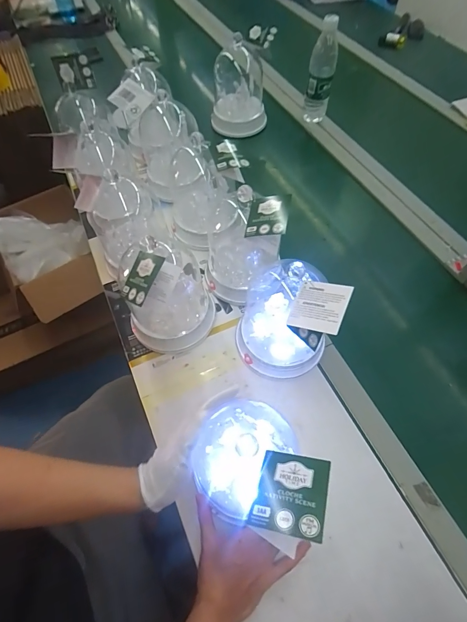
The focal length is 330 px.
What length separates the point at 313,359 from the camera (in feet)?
1.821

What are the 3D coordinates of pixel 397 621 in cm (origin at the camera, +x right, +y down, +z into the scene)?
(20.2, 38.2, 40.8)

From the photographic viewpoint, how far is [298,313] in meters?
0.407

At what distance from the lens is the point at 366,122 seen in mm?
1156

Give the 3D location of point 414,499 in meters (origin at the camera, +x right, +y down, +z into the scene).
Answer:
(0.259, 0.270, 0.475)

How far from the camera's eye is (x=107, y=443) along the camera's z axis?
58.0 centimetres

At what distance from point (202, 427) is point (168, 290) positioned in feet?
0.634

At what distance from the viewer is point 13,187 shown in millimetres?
1249

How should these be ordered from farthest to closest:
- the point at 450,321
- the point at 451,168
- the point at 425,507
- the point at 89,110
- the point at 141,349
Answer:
the point at 451,168 → the point at 450,321 → the point at 89,110 → the point at 141,349 → the point at 425,507

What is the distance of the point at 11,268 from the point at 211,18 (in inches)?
58.15

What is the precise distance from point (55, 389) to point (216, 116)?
1107 mm

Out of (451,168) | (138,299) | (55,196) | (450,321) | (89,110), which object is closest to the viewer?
(138,299)

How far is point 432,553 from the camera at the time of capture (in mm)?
433

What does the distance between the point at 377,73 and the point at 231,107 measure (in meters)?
0.564

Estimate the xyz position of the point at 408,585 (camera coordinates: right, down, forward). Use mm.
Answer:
(224, 351, 425)

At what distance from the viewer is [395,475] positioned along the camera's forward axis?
499mm

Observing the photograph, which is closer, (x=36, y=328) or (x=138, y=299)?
(x=138, y=299)

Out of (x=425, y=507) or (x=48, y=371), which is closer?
(x=425, y=507)

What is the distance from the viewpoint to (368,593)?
425 mm

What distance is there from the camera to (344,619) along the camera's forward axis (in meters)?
0.414

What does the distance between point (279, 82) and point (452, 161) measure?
58.0 centimetres

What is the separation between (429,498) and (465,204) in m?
0.858

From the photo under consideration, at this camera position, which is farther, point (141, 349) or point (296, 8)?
point (296, 8)
